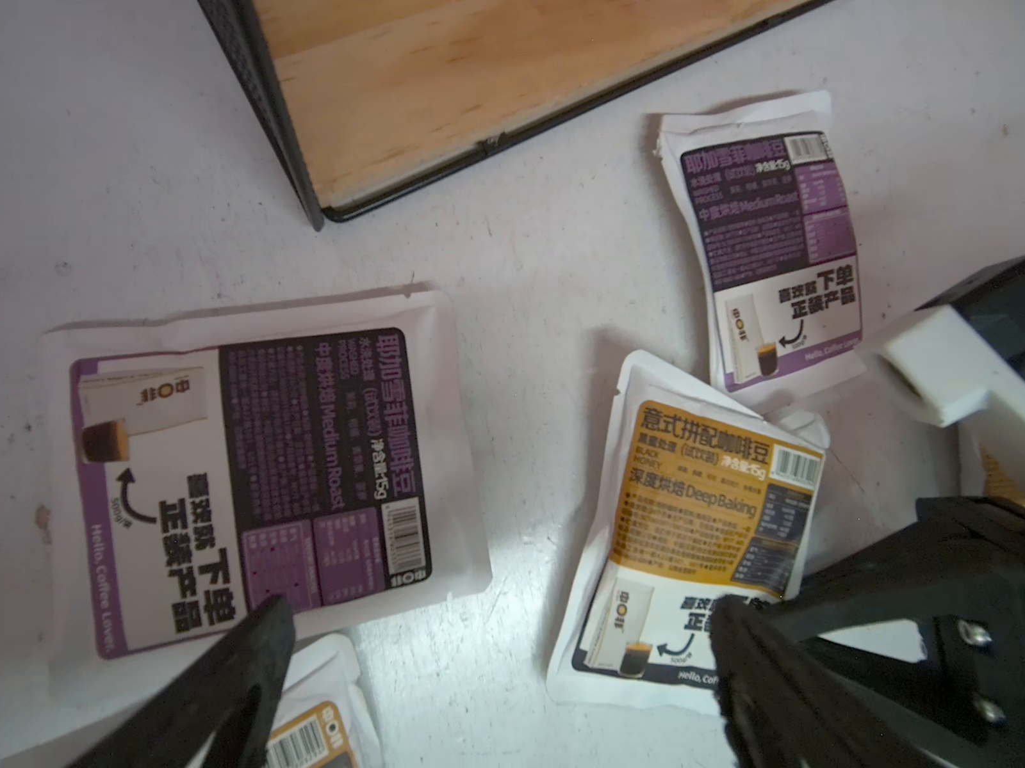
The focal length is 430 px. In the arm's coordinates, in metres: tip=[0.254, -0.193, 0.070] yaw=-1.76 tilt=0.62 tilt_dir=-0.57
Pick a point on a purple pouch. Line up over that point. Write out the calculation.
Purple pouch: at (253, 479)
Going straight down, the gripper lands at: (457, 553)
Gap right in the image ≈ -0.063 m
Gap up in the image ≈ 0.026 m
Image right, in the arm's axes = (cos(yaw), sin(yaw)) = (cos(-1.76), sin(-1.76)) = (-0.188, -0.982)
Image up, in the arm's axes = (-sin(yaw), cos(yaw)) = (0.982, -0.188)
Move = gap right × image right + gap up × image up = -0.063 × (-0.188, -0.982) + 0.026 × (0.982, -0.188) = (0.037, 0.057) m
Goal = tip + move = (0.254, -0.193) + (0.037, 0.057) = (0.291, -0.136) m
Distance to move = √(0.037² + 0.057²) = 0.068 m
Lined up already (within 0.02 m)? 0.068 ≥ 0.02, so no
